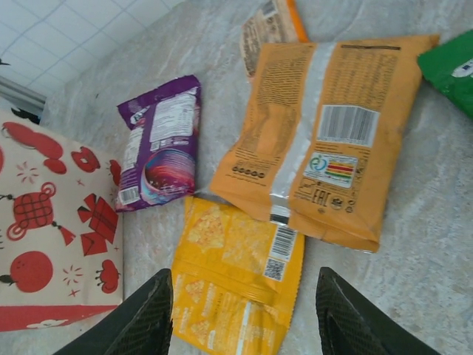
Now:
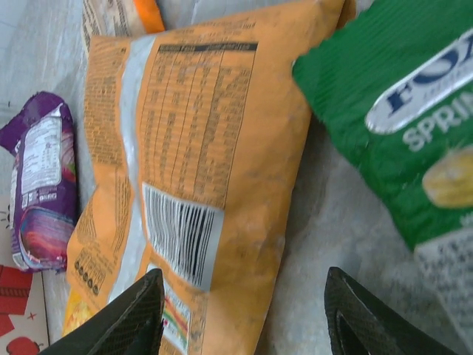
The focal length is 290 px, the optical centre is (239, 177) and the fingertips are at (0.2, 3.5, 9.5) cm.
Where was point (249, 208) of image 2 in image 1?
[392, 112]
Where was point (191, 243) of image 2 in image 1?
[362, 126]
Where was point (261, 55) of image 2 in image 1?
[403, 51]
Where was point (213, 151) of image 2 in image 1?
[377, 86]
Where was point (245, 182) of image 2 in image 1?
[392, 99]
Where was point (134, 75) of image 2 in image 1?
[323, 56]
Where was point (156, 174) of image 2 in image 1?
[339, 97]
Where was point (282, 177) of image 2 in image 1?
[408, 100]
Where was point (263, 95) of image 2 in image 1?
[403, 66]
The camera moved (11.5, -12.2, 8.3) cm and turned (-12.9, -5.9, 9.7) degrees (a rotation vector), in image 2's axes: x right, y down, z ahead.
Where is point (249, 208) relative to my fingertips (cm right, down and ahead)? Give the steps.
In image 1: (392, 112)
Lens distortion: small
Corrected for the turn = (392, 112) rotated by (12.9, 5.9, -9.7) degrees = (428, -1)
Disparity in y = -1 - 208 = -209 px
Pixels from centre = -1 - 177 = -178 px
Depth = (focal length * move down - pixels from centre * move ahead) / disparity = (290 * (-12.2) - (-178) * 8.3) / (-209) = (-3538 - (-1477.4)) / (-209) = -2060.6 / (-209) = 9.9 cm
Right of the camera = (x - centre x) * depth / focal length = (249 - 239) * 9.9 / 290 = 0.3 cm
Down from the camera = (y - centre y) * depth / focal length = (208 - 177) * 9.9 / 290 = 1.1 cm
Offset = (right, down, depth) - fingertips = (0.3, 1.1, 9.9) - (0.2, 3.5, 9.5) = (0.1, -2.4, 0.4) cm
Between the fingers? no
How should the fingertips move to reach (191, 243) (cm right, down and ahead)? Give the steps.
In image 1: (362, 126)
Lens distortion: small
Corrected for the turn = (362, 126) rotated by (12.9, 5.9, -9.7) degrees = (393, 24)
Disparity in y = 24 - 243 = -219 px
Pixels from centre = 24 - 177 = -153 px
Depth = (focal length * move down - pixels from centre * move ahead) / disparity = (290 * (-12.2) - (-153) * 8.3) / (-219) = (-3538 - (-1269.9)) / (-219) = -2268.1 / (-219) = 10.4 cm
Right of the camera = (x - centre x) * depth / focal length = (191 - 239) * 10.4 / 290 = -1.7 cm
Down from the camera = (y - centre y) * depth / focal length = (243 - 177) * 10.4 / 290 = 2.4 cm
Offset = (right, down, depth) - fingertips = (-1.7, 2.4, 10.4) - (0.2, 3.5, 9.5) = (-1.9, -1.1, 0.9) cm
Between the fingers? maybe
